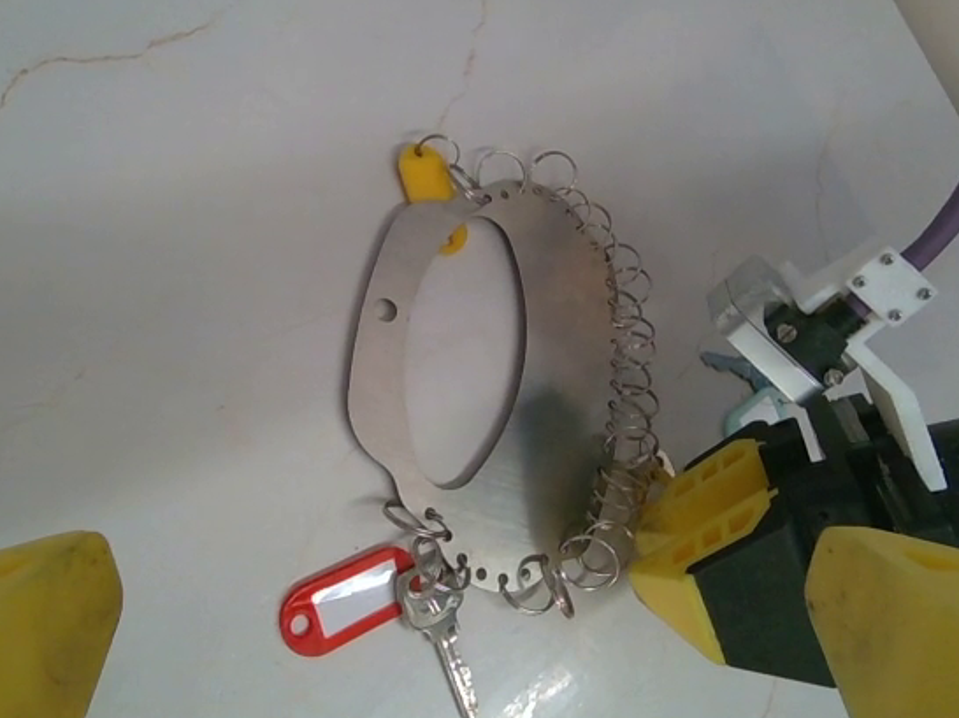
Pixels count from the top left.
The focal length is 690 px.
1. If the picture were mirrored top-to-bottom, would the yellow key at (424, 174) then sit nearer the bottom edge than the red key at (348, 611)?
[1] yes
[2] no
[1] yes
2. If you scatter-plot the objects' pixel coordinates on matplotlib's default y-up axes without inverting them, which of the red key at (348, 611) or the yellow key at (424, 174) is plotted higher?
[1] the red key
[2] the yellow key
[1] the red key
